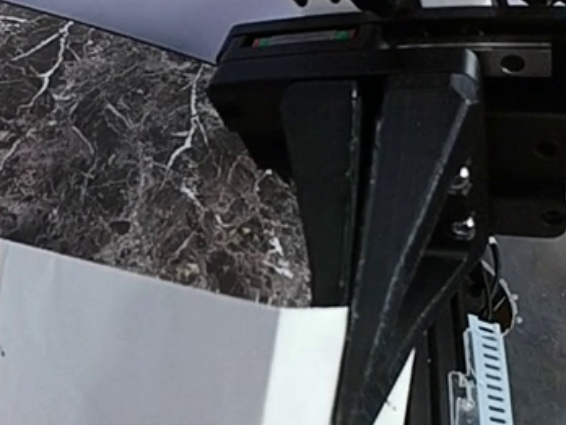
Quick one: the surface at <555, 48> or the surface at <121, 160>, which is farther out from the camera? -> The surface at <121, 160>
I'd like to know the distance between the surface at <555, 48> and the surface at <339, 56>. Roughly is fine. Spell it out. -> Fifty-four millimetres
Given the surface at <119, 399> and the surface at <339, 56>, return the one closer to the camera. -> The surface at <119, 399>
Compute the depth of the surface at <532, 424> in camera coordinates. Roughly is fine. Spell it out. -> Four hundred forty-four millimetres
